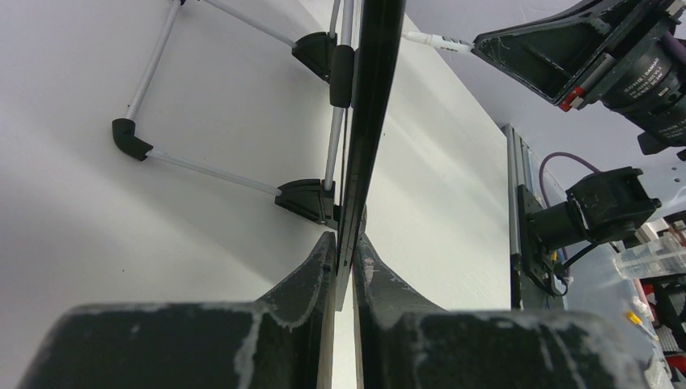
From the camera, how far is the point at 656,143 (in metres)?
0.320

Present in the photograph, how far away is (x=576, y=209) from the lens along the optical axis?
48.9cm

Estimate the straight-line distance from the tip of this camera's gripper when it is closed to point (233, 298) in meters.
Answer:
0.088

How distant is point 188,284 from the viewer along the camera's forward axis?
183mm

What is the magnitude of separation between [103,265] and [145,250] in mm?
19

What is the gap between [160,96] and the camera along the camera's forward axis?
22.1 centimetres

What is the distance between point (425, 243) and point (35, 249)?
291mm

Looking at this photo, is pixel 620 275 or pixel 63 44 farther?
pixel 620 275

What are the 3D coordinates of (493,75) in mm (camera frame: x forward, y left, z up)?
(708, -296, 243)

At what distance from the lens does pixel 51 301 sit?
0.145 metres

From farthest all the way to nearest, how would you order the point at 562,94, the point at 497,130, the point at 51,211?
the point at 497,130
the point at 562,94
the point at 51,211

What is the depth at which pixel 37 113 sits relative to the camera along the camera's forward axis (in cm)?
17.1

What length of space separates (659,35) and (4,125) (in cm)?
40.2

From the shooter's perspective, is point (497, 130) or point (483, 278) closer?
point (483, 278)

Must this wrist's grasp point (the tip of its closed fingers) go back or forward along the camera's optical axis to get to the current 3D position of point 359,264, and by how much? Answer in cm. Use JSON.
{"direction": "back", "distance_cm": 4.5}

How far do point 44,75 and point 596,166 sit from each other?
2.997ft

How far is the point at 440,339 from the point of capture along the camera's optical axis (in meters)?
0.032

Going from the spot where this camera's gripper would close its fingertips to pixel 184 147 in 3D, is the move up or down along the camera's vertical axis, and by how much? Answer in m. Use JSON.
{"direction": "up", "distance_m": 0.049}

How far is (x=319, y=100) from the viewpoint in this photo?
33.6cm

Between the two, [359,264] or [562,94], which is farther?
[562,94]

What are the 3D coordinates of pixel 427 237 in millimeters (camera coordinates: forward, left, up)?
(354, -80, -42)

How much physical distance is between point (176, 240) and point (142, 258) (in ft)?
0.064

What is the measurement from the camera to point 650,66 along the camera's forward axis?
267mm

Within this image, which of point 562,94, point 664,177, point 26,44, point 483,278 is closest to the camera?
point 26,44

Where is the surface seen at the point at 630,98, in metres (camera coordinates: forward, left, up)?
(0.284, -0.231, 0.079)

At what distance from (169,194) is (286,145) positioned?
103 mm

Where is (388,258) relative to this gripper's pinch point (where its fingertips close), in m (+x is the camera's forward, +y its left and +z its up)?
(0.150, -0.036, -0.035)
